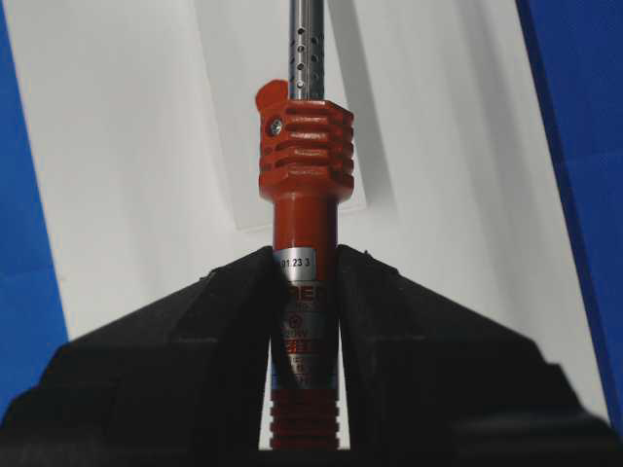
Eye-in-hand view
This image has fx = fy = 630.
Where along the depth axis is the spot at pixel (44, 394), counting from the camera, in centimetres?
Approximately 7.2 centimetres

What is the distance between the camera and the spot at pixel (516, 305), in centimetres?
Approximately 26.6 centimetres

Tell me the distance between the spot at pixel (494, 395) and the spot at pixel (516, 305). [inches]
Approximately 8.1 inches

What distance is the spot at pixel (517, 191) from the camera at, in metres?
Approximately 0.268 metres

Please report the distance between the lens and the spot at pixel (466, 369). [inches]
Approximately 3.0 inches

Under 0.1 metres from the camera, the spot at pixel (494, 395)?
Yes

